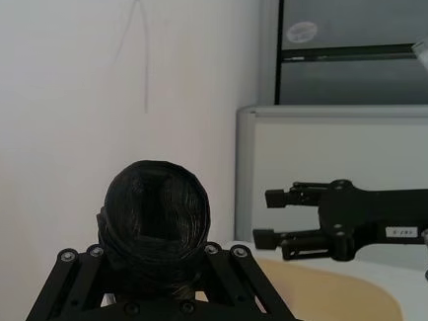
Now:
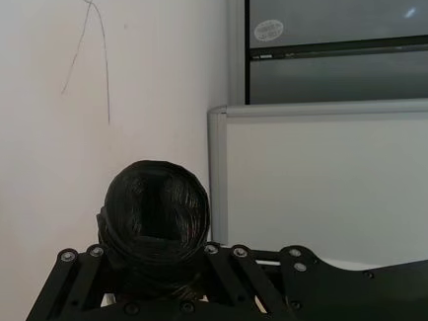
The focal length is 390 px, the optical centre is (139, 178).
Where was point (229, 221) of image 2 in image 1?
[253, 220]
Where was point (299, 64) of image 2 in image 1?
[331, 67]
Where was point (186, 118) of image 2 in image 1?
[216, 115]
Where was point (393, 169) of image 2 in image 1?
[425, 175]
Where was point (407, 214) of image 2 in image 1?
out of view
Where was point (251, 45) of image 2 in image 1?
[284, 47]
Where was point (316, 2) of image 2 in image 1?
[352, 4]
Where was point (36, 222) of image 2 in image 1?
[79, 200]
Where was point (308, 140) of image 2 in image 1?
[337, 143]
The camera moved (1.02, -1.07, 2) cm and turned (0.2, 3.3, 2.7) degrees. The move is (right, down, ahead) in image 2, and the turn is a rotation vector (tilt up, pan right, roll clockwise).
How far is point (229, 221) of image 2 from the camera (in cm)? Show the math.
In image 1: (253, 220)
Lens distortion: small
With the camera's turn undone = (253, 220) rotated by (-0.2, -3.3, -2.7) degrees = (231, 216)
Parallax in y = 216 - 221 = -5 px, too small to triangulate
Estimated depth: about 89.7 cm
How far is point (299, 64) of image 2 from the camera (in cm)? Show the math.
In image 1: (331, 67)
Lens distortion: small
With the camera's turn undone = (331, 67) rotated by (-0.2, -3.3, -2.7) degrees = (298, 63)
Parallax in x = 298 - 299 = -1 px, too small to triangulate
Estimated depth: about 111.4 cm
